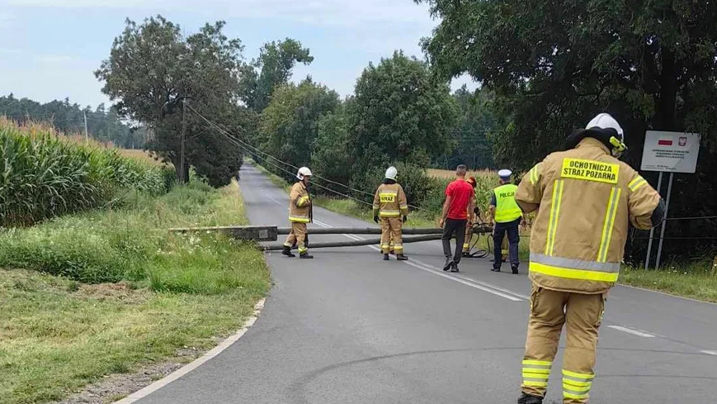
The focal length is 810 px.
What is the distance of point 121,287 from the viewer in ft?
37.1

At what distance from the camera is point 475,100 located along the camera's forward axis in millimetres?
20564

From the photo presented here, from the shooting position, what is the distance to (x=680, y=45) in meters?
14.8

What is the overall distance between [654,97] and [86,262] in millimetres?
12507

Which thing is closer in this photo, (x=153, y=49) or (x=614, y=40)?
(x=614, y=40)

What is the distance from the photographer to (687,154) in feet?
51.9

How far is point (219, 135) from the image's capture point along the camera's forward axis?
55747 mm

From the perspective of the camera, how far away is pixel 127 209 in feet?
69.2

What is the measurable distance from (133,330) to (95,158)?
13.5 metres

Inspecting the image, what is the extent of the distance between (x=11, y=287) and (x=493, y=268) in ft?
30.2

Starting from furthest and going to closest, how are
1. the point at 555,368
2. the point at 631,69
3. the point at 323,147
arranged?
1. the point at 323,147
2. the point at 631,69
3. the point at 555,368

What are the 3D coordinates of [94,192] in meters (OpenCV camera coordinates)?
(-6.50, -0.24, 20.23)

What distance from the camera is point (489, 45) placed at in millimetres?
17193

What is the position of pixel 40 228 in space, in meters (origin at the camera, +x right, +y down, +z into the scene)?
(-5.50, 0.46, 14.24)

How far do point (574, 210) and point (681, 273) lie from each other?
458 inches

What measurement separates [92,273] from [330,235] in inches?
703

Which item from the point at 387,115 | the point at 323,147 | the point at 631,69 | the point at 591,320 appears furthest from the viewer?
the point at 323,147

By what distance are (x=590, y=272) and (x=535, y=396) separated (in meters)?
0.93

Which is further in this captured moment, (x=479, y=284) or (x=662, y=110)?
(x=662, y=110)

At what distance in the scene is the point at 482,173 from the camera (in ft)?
128

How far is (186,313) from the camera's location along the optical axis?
957 centimetres

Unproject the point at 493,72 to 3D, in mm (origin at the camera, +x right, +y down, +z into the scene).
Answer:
(3034, -2902, 18145)

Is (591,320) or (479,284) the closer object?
(591,320)
